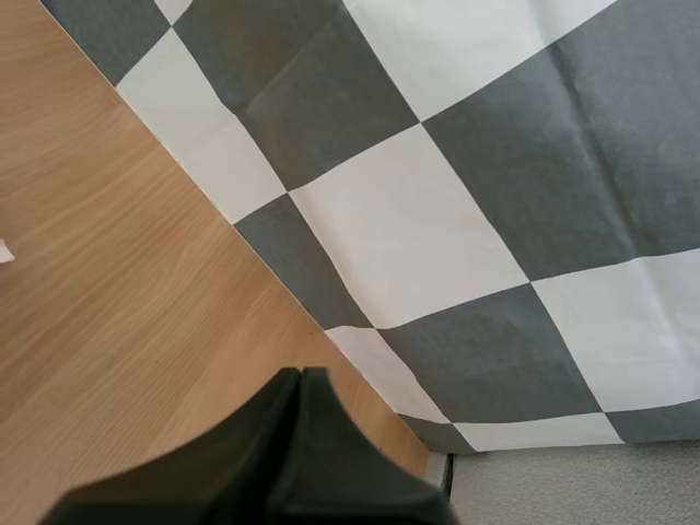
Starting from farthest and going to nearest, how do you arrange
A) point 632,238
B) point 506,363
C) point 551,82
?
point 506,363
point 632,238
point 551,82

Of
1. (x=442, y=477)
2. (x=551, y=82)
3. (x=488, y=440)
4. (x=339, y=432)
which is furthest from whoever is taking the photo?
(x=442, y=477)

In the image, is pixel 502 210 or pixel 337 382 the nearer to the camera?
pixel 502 210

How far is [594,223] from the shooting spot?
277 millimetres

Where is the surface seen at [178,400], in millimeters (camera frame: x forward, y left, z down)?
(334, 138, 106)

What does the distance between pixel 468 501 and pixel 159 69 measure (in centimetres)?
55.0

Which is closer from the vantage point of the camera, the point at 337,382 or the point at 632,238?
the point at 632,238

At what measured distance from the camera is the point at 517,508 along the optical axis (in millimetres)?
454

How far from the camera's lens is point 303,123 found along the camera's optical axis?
308 millimetres

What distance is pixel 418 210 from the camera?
0.316m

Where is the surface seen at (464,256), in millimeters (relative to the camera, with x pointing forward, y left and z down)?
(332, -87, -8)

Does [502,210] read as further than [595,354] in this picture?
No

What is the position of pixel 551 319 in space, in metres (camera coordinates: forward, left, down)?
(0.346, -0.163, 0.044)

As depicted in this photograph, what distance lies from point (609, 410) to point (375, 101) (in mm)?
341

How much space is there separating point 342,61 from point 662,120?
0.603 ft

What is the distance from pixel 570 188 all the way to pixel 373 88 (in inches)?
5.46

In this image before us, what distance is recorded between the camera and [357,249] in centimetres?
36.8

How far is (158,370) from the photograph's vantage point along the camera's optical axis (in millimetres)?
328

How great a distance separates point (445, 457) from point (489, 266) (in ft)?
1.099

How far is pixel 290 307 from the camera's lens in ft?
1.496

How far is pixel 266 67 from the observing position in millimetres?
296

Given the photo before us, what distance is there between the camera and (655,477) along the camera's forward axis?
1.307 feet

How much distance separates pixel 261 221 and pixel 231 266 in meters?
0.053
